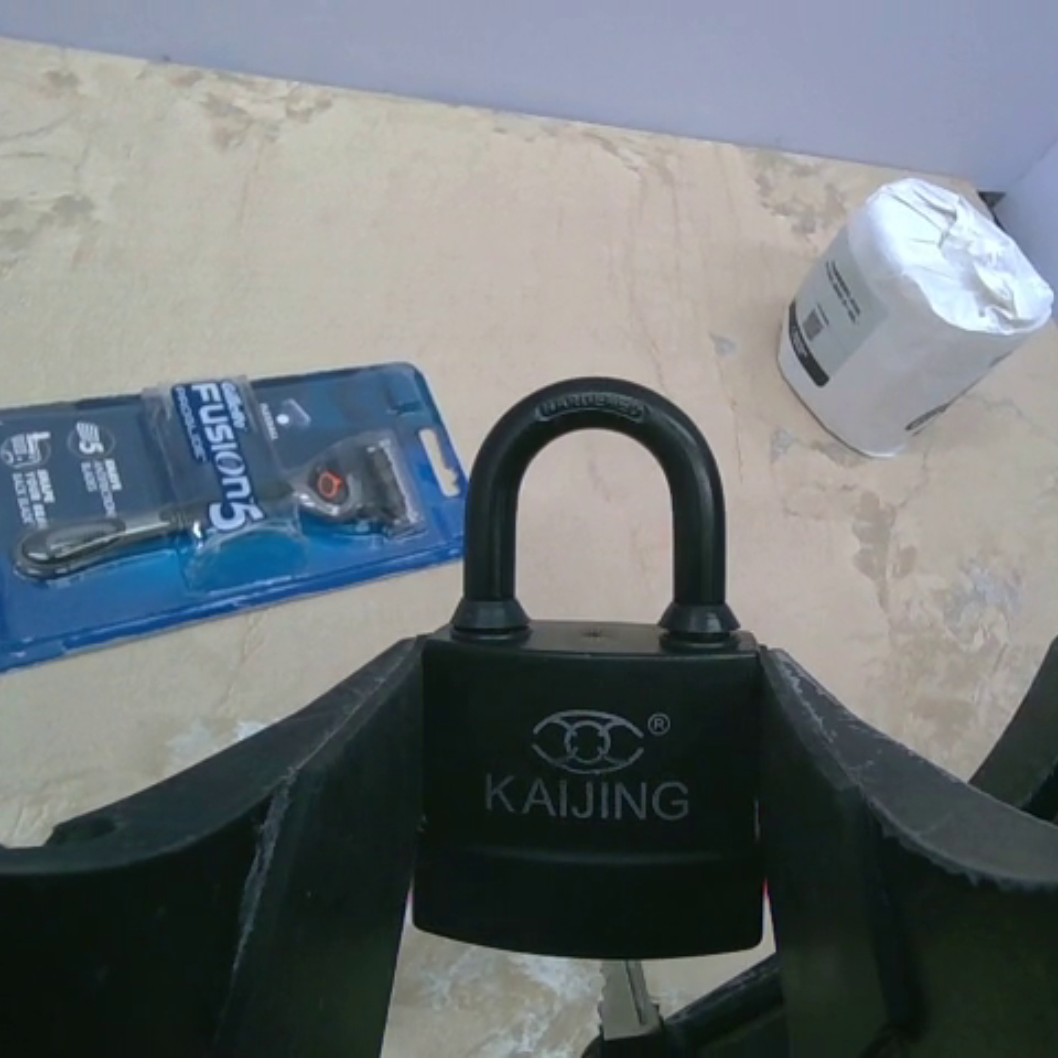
Suppose a camera move to centre the white roll is too small. Which side of centre will the white roll still be on, right or left?
a: right
b: left
Answer:
a: right
If the white roll and the black padlock were lined up directly in front of the lens without changing how far each is from it, which would be at least partly hidden, the black padlock or the white roll?
a: the white roll
b: the black padlock
Answer:
a: the white roll
If the camera pans left, will the white roll drift toward the middle of the frame?
a: no
b: yes
Answer:
a: no
When rendering a z-buffer whose values increase with distance from the camera, which has the smaller value, the black padlock or the white roll?
a: the white roll
b: the black padlock
Answer:
b: the black padlock
If objects were handed over in order from the top of the image to the bottom, which of the black padlock or the white roll would be handed over last?
a: the black padlock
b: the white roll
Answer:
a: the black padlock
